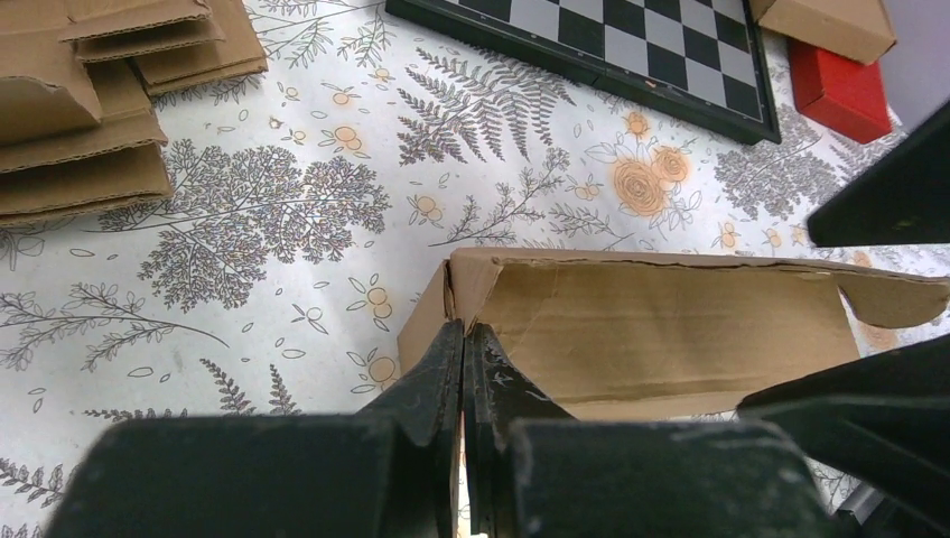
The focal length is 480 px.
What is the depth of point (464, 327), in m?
0.133
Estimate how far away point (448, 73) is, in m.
0.309
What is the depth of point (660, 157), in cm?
34.9
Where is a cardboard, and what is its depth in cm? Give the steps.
Pixel: (836, 84)
Opposite edges: (792, 81), (886, 107)
Span in pixels = sqrt((886 - 792)**2 + (107 - 81)**2) = 98 px
True span ~ 8.6 cm
Distance = focal length * true span / span in pixels = 480 * 8.6 / 98 = 42.1 cm
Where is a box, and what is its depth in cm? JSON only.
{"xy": [846, 27], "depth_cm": 41.4}
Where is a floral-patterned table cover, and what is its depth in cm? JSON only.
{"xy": [219, 302], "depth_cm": 21.7}
